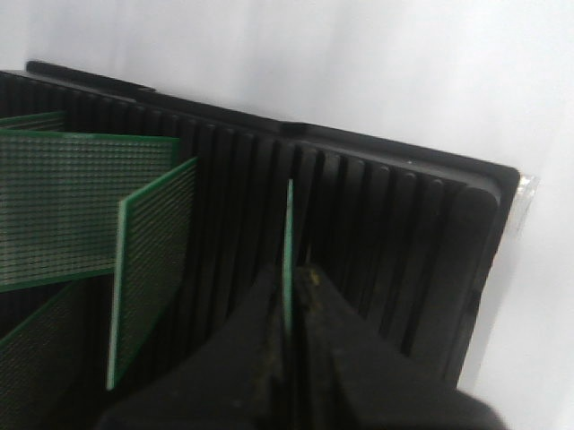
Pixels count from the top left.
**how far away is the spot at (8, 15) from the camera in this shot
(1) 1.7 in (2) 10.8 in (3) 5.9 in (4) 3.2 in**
(2)

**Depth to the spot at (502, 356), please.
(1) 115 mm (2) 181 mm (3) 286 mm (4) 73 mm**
(2)

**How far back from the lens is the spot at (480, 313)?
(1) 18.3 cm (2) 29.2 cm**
(1)

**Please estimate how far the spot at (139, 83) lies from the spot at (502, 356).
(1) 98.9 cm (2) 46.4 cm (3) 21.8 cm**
(3)

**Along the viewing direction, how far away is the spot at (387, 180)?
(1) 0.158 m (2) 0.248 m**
(1)

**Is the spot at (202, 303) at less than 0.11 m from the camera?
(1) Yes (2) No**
(2)

